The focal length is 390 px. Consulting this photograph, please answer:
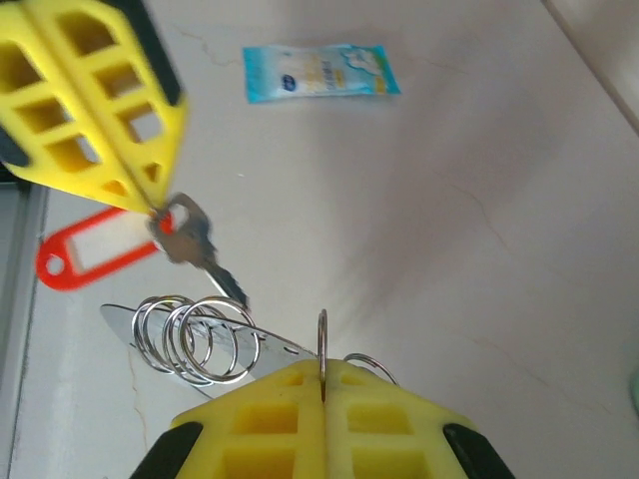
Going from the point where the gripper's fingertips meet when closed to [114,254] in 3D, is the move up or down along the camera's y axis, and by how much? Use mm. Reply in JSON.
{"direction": "up", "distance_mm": 28}

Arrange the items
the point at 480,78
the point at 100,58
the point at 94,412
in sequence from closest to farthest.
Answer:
the point at 100,58 < the point at 94,412 < the point at 480,78

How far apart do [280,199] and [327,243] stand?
6.3 cm

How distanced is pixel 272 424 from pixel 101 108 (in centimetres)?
9.1

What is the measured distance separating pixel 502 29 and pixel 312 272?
52.2cm

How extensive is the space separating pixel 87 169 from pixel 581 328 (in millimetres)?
420

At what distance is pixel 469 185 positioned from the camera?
42.8 cm

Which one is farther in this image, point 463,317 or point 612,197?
point 612,197

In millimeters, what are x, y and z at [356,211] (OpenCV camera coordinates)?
(38, -28, 382)

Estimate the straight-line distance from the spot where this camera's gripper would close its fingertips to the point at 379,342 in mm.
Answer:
241

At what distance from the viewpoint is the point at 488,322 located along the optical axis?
35.2 cm

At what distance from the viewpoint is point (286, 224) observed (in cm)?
36.0

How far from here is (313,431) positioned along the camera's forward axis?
6.2cm

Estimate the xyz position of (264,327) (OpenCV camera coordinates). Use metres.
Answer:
(-0.042, 0.070, 0.312)

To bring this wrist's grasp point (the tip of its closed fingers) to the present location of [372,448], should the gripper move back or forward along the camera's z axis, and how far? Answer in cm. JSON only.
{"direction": "back", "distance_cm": 3.5}

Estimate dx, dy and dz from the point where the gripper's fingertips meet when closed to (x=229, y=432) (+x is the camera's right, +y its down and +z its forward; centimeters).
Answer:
(-1.5, -0.3, -3.2)

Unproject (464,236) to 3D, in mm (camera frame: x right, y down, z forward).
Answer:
(148, -3, 393)

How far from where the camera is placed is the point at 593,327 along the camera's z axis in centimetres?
37.0

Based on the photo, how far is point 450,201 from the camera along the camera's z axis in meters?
0.41

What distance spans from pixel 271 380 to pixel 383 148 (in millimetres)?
382

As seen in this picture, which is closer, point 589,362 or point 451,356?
point 451,356

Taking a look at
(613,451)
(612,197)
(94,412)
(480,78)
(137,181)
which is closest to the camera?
(137,181)

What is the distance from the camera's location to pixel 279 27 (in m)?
0.49

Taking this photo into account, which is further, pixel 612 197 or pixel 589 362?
pixel 612 197

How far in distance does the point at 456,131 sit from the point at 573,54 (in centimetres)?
31.2

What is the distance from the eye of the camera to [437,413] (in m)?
0.07

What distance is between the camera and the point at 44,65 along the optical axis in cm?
9.4
